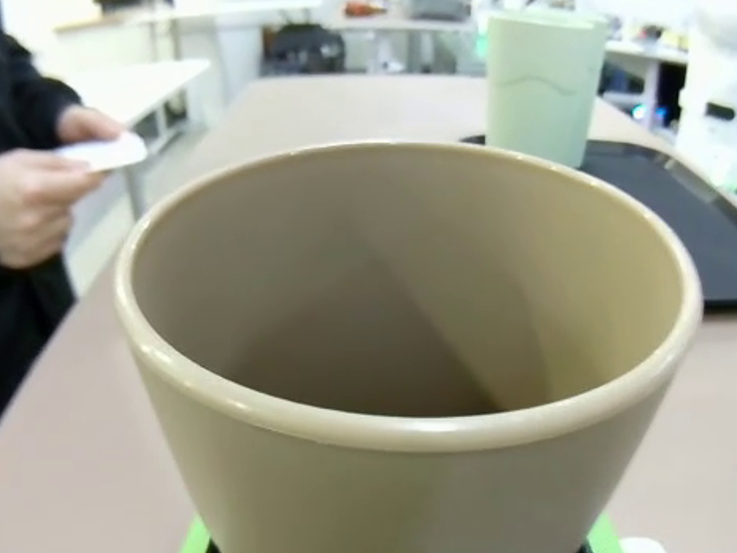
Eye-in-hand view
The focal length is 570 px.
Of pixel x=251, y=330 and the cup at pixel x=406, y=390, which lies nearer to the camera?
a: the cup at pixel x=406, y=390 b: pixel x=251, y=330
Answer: b
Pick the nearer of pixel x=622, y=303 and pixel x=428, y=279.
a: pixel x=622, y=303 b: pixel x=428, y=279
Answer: a
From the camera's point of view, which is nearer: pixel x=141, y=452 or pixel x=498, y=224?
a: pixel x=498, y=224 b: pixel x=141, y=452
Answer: a
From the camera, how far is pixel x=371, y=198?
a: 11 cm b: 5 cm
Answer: a
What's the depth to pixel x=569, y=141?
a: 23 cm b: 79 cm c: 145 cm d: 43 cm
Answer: d
